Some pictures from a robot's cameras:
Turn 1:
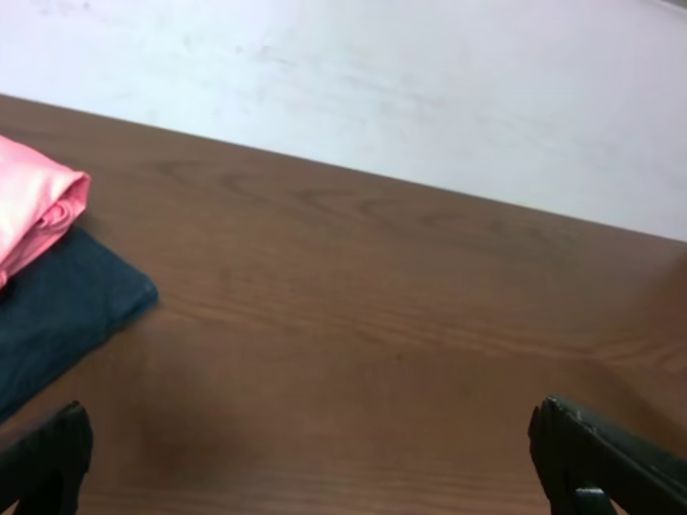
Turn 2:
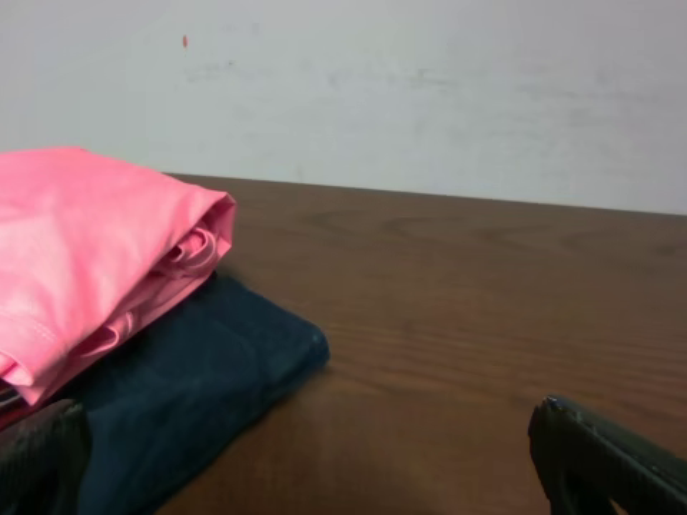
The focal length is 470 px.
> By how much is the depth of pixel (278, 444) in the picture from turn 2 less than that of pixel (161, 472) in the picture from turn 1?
6.1 cm.
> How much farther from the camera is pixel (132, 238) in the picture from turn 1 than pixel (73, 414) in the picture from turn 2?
41.1 cm.
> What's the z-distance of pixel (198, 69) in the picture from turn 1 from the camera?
61.9 cm.
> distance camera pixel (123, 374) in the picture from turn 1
38.2 cm.
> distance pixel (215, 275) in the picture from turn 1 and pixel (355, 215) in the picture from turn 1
24.8 cm.
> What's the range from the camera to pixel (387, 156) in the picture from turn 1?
75.9 cm.
